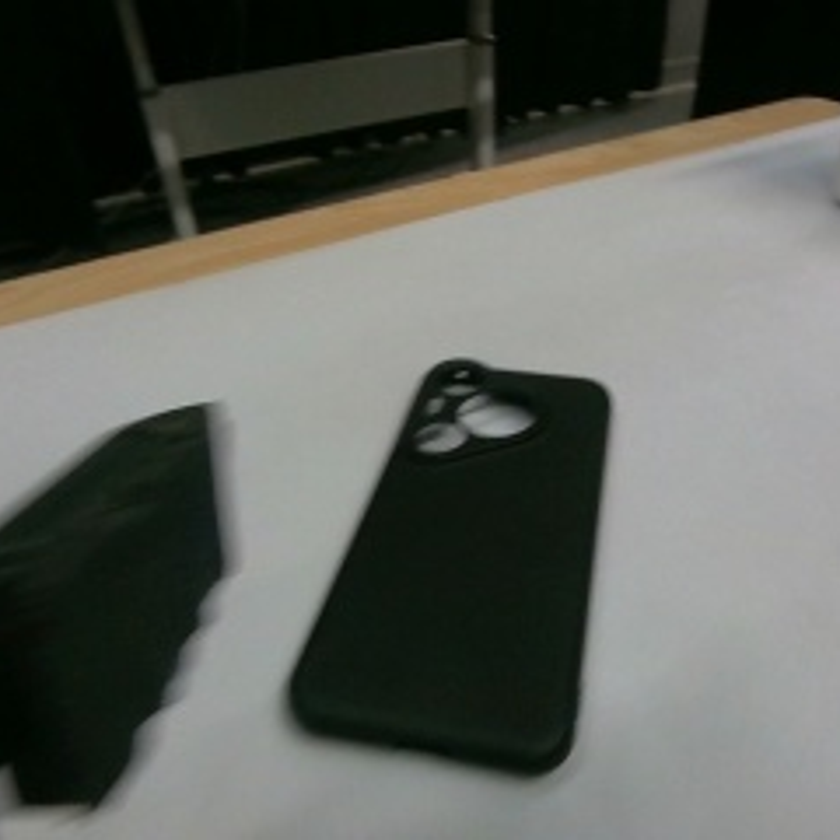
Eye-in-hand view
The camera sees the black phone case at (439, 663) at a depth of 205 millimetres.
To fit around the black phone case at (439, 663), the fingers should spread 74 millimetres.
